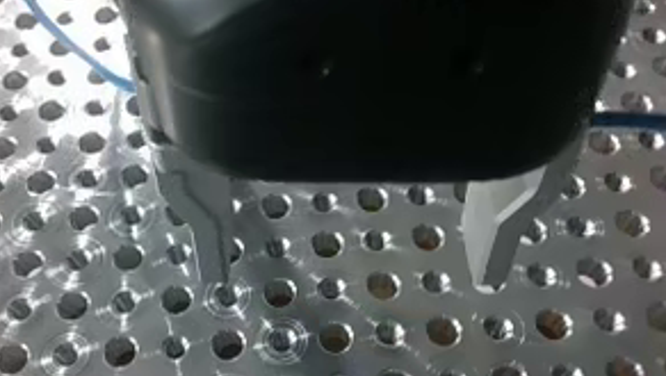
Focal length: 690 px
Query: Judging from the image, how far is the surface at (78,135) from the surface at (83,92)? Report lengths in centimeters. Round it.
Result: 2 cm
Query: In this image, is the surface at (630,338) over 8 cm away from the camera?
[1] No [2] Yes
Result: 2
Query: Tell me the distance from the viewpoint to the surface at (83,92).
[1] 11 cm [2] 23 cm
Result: 2
